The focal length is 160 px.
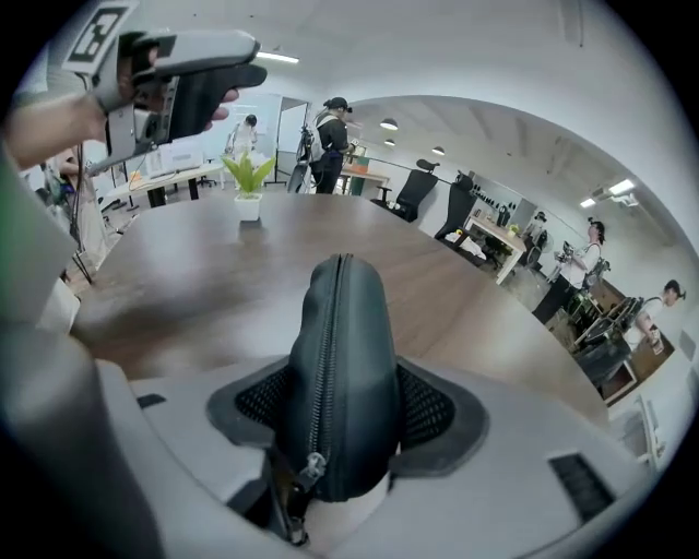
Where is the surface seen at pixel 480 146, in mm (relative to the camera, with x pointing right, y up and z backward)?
(4652, 4509, -3917)

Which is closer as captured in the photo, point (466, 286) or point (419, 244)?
point (466, 286)

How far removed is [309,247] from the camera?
291 mm

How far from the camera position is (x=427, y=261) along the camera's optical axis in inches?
13.87

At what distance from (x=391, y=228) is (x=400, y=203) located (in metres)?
1.91

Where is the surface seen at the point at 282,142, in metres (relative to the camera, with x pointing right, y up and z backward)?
(-1.339, 2.757, -2.732)

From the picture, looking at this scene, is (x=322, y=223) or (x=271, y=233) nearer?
(x=271, y=233)

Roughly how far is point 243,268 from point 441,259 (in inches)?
16.73

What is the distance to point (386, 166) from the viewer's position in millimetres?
2362

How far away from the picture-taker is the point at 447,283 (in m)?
0.30

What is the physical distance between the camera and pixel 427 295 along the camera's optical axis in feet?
0.84

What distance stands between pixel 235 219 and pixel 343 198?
432 mm

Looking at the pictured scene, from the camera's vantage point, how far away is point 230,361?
120 millimetres

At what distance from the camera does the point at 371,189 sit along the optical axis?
2729mm

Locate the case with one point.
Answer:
(339, 360)

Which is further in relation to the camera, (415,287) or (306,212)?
(306,212)

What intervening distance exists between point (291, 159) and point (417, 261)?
12.435 feet

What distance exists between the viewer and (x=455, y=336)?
7.85 inches
